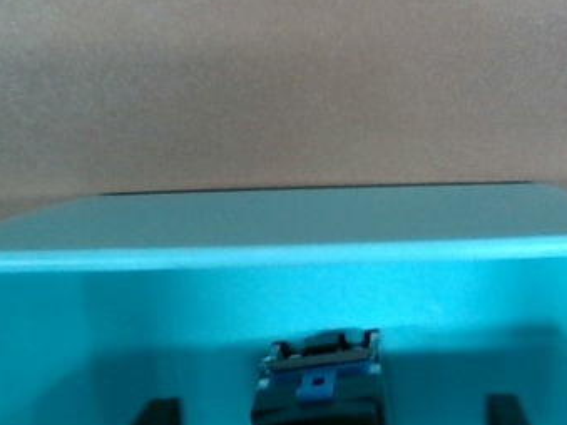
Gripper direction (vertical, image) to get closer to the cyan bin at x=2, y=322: up.
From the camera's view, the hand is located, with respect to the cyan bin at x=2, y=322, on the right.
